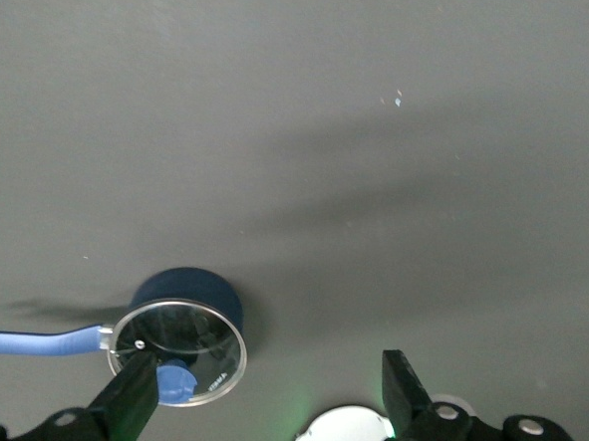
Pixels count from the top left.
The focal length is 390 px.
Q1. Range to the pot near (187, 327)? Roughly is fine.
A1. That's 476 millimetres.

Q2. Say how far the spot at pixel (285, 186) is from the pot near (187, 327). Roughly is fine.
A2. Somewhere around 214 millimetres.

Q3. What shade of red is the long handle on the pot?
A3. The long handle isn't red; it is light blue.

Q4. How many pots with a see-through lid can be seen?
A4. Just one

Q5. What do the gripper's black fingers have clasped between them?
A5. They aren't clasping anything, though one finger overlaps the pot's lid in the view.

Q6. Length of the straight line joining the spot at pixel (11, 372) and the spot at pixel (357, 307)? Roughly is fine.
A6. Best guess: 533 millimetres.

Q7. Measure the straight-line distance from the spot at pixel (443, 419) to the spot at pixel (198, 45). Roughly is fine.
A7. Roughly 427 millimetres.

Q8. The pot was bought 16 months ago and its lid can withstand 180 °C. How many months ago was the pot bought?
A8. The pot was bought 16 months ago.

